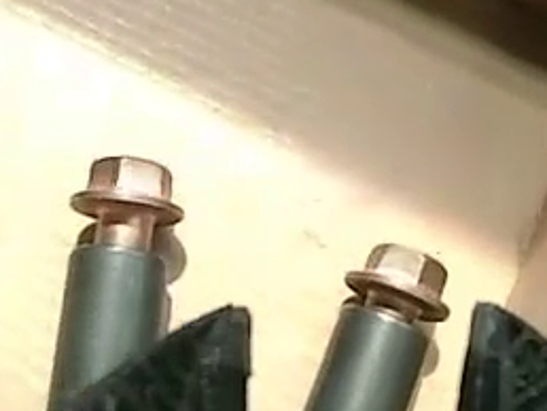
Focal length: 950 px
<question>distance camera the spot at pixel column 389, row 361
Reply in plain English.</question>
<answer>Estimated at 0.171 m.</answer>
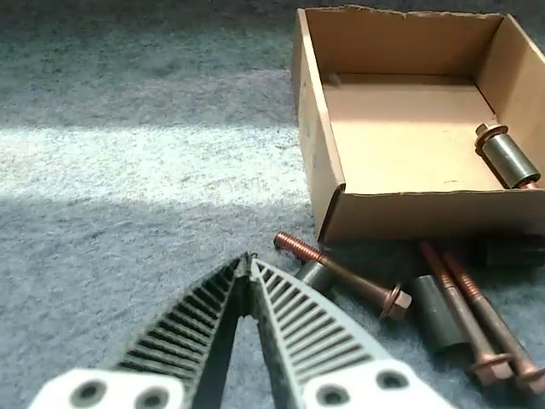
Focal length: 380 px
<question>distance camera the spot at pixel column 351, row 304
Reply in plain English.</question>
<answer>Estimated at 0.195 m.</answer>
